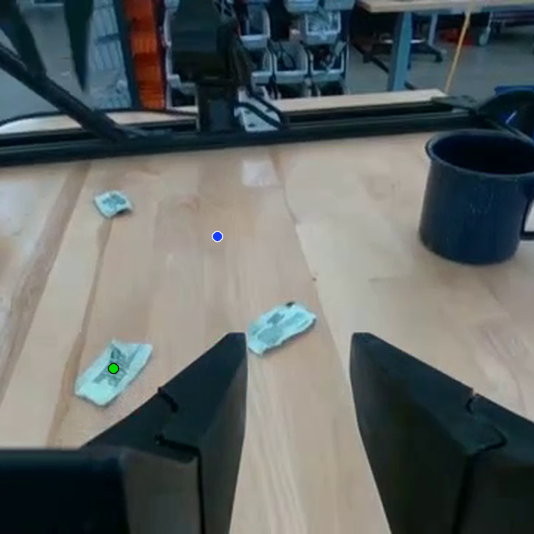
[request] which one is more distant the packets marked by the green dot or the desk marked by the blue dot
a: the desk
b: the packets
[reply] a
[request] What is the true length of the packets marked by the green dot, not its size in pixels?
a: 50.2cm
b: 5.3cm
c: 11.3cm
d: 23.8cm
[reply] b
